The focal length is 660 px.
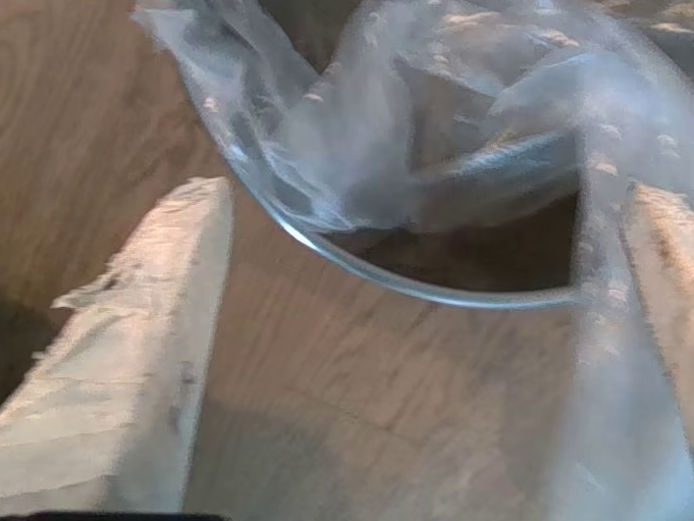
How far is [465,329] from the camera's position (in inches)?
21.65

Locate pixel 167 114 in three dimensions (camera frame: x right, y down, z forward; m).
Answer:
(-0.133, -0.109, 0.491)

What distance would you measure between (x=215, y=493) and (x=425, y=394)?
0.20 meters

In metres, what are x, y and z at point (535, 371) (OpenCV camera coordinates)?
(0.164, 0.096, 0.564)

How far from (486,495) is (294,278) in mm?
269

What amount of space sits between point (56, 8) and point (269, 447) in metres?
0.38

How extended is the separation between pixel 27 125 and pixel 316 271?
0.24m

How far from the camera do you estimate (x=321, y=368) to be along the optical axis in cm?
55.1

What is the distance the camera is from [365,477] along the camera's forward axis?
22.97 inches

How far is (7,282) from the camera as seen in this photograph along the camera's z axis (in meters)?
0.52

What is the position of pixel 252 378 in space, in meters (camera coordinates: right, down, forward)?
(-0.078, 0.097, 0.550)

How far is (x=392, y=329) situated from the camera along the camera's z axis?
0.55 m

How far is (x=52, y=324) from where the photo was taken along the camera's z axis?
536mm

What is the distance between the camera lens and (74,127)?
0.49 metres

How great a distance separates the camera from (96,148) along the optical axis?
0.49 m

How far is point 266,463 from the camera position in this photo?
57.4 centimetres
